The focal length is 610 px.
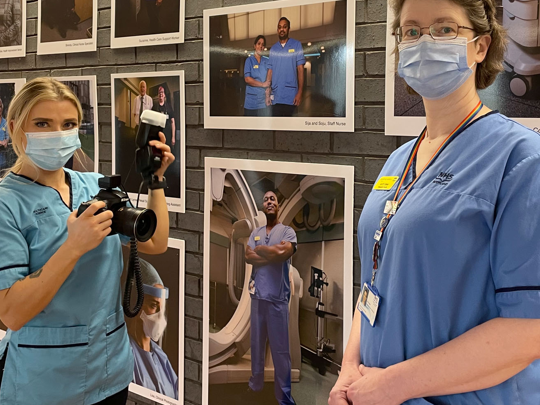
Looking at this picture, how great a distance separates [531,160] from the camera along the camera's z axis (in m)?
1.14

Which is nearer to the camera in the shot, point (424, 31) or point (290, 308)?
point (424, 31)

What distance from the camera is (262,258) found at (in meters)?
2.31

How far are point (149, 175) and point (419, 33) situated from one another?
99 centimetres

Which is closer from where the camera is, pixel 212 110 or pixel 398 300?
pixel 398 300

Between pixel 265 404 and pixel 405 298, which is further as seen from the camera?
pixel 265 404

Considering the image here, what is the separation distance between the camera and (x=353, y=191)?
207cm

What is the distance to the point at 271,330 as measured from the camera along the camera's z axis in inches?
90.9

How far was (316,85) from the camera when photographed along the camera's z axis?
2111 millimetres

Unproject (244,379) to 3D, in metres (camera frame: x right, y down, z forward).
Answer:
(-0.10, 0.69, 2.40)

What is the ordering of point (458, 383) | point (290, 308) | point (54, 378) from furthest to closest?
point (290, 308) → point (54, 378) → point (458, 383)

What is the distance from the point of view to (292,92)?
2169 mm

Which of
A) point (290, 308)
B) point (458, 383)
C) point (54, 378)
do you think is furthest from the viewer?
point (290, 308)

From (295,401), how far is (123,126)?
1.40 m

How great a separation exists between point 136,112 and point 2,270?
3.82 ft

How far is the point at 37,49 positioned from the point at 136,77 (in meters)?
0.75

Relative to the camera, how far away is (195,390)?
2.59 m

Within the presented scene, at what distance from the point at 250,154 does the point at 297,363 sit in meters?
0.80

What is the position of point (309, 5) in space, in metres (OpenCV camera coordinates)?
(0.14, -0.68, 2.10)

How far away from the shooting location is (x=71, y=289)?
1.80 m

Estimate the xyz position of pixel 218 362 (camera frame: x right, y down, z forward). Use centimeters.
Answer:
(-21, 65, 249)

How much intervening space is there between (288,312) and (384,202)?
97cm

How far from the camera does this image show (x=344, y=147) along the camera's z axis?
2089 millimetres
